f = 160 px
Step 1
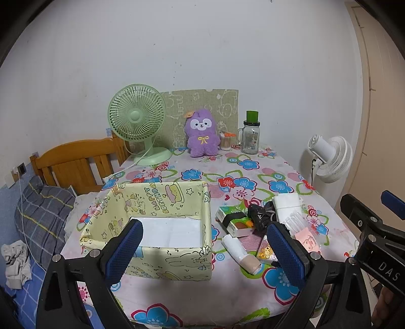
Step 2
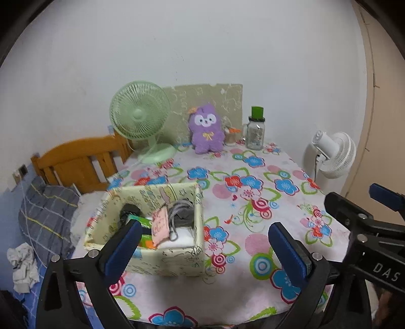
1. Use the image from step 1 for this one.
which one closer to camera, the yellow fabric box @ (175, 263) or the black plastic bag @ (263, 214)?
The yellow fabric box.
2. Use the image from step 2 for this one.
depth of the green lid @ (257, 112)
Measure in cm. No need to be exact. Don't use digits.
Fifty-seven centimetres.
